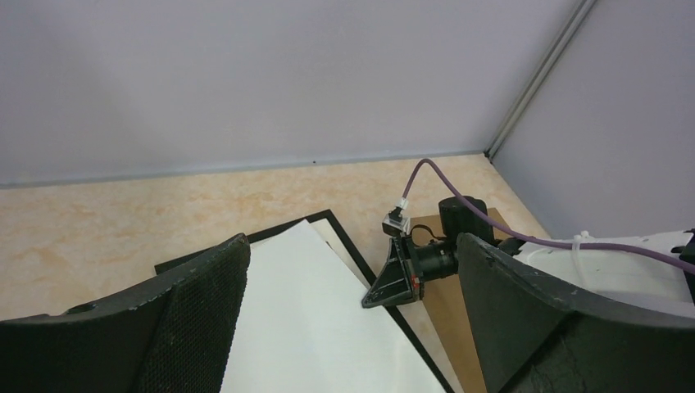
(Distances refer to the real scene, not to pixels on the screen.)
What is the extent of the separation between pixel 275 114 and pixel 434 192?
1.378ft

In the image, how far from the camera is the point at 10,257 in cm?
55.0

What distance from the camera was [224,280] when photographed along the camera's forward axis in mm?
118

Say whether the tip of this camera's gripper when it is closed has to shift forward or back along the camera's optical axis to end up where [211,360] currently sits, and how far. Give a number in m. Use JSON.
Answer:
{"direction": "back", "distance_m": 0.041}

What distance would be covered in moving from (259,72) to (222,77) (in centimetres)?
6.7

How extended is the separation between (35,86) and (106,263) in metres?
0.30

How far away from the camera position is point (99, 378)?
2.46 inches

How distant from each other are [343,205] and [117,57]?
483 mm

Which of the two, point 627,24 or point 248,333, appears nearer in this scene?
point 248,333

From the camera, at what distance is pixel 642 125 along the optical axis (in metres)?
0.70

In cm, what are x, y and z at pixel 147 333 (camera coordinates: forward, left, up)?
(7.5, 4.4, -2.9)

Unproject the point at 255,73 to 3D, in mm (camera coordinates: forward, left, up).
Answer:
(658, 183, 230)

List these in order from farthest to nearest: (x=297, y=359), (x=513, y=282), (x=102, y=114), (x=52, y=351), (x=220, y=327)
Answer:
(x=102, y=114)
(x=297, y=359)
(x=220, y=327)
(x=513, y=282)
(x=52, y=351)

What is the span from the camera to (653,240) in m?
0.37

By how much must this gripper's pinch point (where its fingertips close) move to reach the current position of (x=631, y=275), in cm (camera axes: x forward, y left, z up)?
(22.0, -29.3, -6.4)

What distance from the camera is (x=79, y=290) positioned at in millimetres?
539

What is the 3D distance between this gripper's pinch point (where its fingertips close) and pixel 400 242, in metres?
0.44

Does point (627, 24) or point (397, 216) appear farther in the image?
point (627, 24)

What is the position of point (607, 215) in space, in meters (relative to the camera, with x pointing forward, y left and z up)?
(0.786, -0.570, -0.043)

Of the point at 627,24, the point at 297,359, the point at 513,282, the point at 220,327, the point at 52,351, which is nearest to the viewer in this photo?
the point at 52,351

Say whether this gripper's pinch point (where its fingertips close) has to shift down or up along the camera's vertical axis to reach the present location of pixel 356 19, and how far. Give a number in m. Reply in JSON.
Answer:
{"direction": "up", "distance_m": 0.345}

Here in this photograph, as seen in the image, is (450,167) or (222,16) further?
(450,167)

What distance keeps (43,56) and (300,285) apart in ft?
1.75

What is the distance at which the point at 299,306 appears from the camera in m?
0.60

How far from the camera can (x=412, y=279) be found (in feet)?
1.76

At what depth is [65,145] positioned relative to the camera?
636 mm

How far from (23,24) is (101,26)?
0.305ft
